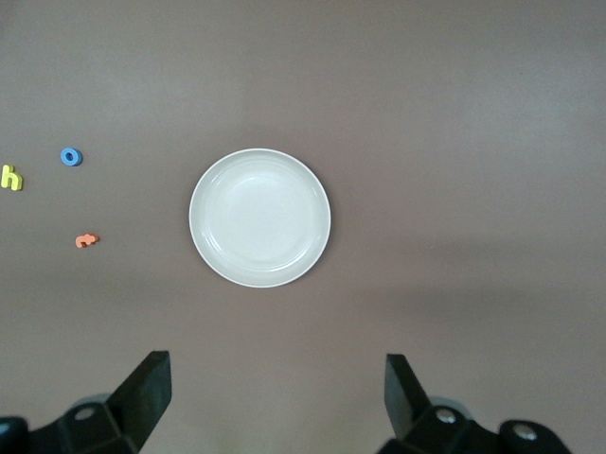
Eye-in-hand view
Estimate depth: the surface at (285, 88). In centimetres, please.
About 50.2 centimetres.

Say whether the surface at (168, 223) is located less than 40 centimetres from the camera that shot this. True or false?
False.

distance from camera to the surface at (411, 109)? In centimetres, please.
Around 50.4 centimetres.

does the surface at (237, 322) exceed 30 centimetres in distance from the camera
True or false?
True.

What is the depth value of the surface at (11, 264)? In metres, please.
0.558 metres or so.

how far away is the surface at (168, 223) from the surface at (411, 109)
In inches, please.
Around 15.2 inches, point to point.

